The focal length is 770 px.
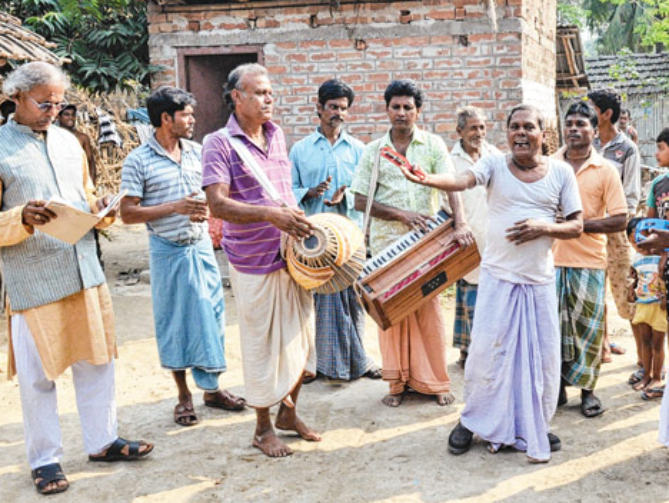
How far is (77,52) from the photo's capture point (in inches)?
377

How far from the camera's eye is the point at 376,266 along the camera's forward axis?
4537 millimetres

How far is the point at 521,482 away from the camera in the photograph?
12.8 feet

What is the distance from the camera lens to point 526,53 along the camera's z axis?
8.55 m

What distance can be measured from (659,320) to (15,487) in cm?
402

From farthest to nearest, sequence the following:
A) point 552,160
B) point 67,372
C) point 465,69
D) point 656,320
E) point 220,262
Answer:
point 220,262, point 465,69, point 67,372, point 656,320, point 552,160

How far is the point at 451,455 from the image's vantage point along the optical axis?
4.29 m

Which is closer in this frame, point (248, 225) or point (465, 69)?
point (248, 225)

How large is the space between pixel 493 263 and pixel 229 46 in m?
5.75

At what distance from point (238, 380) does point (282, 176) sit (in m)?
2.20

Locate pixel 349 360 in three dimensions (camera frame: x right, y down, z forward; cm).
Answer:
(11, 81, 577)

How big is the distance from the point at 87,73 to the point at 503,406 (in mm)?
7078

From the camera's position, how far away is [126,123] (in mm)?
11819

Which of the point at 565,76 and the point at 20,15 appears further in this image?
the point at 565,76

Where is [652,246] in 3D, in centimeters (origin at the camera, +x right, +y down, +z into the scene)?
(158, -2, 379)

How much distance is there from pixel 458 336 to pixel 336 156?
1669mm

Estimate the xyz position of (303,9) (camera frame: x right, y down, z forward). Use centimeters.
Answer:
(-35, -274, 865)

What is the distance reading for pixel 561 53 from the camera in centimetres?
1261

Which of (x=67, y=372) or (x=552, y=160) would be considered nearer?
(x=552, y=160)

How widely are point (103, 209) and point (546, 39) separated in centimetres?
785

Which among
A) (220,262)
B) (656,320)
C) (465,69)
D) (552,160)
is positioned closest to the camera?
(552,160)

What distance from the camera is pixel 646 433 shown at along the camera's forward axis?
4.49 m

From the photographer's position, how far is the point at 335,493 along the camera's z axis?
3913 millimetres
